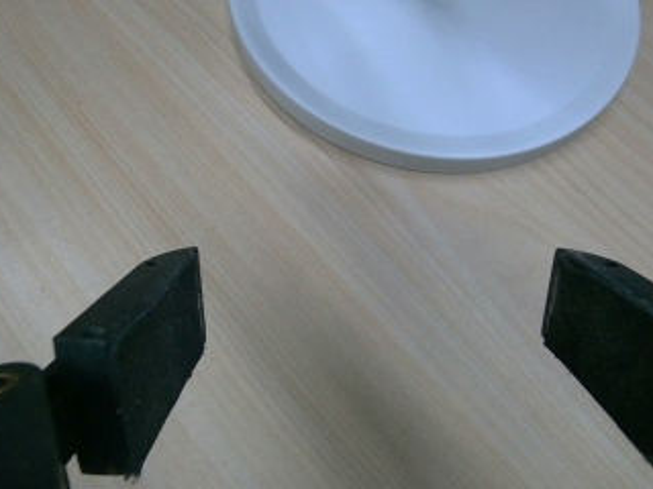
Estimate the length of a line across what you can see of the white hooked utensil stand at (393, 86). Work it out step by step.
True size ≈ 16.9 cm
Endpoints: (262, 86), (621, 86)
Apparent size = 621 − 262 = 359 px
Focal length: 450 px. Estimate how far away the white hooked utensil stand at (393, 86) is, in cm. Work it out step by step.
Depth = focal length × true size ÷ apparent size = 450 × 16.9 ÷ 359 = 21.2 cm
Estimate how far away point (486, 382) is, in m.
0.172
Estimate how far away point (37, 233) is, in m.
0.179
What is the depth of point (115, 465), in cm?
6.8
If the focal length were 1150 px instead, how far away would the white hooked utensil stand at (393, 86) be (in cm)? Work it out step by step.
Depth = focal length × true size ÷ apparent size = 1150 × 16.9 ÷ 359 = 54.1 cm
